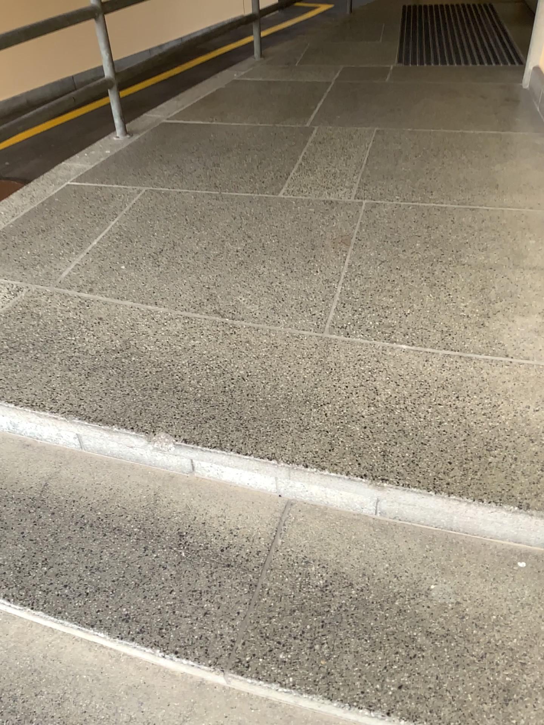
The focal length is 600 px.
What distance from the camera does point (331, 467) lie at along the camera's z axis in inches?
43.0

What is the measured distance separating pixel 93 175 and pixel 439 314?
144 cm

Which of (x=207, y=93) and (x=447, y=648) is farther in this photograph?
(x=207, y=93)

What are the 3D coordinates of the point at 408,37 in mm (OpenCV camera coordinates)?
(864, -2002, 3775)

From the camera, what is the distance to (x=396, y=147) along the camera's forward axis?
231cm

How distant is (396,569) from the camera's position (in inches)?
42.5

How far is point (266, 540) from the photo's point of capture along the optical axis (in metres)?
1.14

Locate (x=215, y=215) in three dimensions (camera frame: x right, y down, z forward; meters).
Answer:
(-0.18, -0.45, 1.92)

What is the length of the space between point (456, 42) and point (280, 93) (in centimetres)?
139

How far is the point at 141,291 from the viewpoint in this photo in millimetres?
1585

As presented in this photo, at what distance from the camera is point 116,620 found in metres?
1.03

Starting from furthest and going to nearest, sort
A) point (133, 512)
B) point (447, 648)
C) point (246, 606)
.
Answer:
point (133, 512)
point (246, 606)
point (447, 648)

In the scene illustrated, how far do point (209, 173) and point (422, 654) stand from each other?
1.75 metres

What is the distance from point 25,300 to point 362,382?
0.93m

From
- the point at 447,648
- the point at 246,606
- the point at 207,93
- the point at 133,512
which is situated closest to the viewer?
the point at 447,648

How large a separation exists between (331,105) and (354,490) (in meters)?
2.18

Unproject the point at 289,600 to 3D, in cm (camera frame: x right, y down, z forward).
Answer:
(3, 43, 105)

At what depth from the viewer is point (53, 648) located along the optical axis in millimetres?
1154

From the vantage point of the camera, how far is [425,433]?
114 cm

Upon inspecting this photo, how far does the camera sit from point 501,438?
3.66ft

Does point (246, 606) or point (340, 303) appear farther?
point (340, 303)

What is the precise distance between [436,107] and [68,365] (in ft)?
6.88
